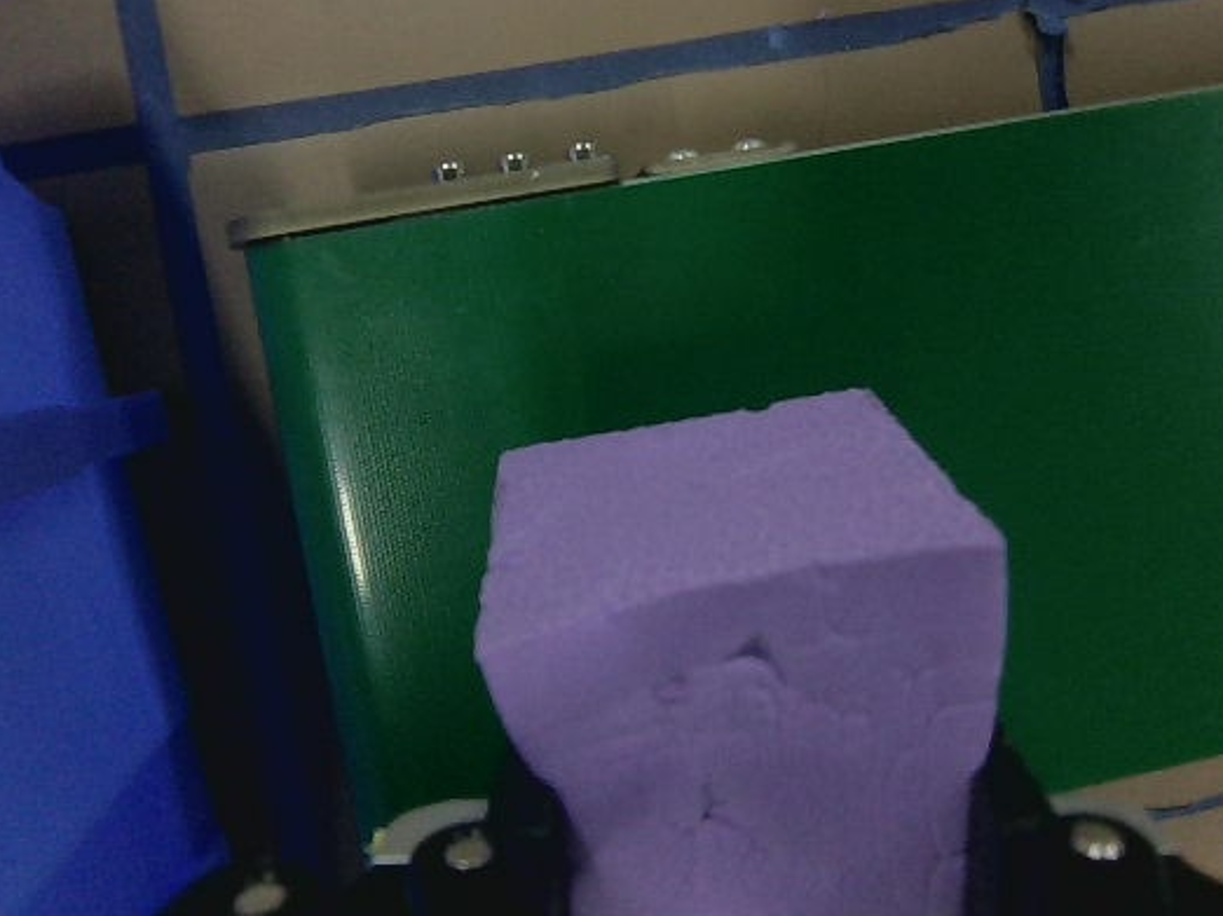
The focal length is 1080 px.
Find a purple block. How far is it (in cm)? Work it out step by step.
Pixel: (739, 673)
Endpoints: (476, 653), (1003, 653)
Span in the image = 1003 - 476 = 527 px
Actual span ≈ 6.4 cm
Distance from the camera = focal length × actual span / span in the image = 1080 × 6.4 / 527 = 13.1 cm
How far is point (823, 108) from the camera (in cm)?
28.5
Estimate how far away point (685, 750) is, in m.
0.134
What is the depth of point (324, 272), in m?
0.201
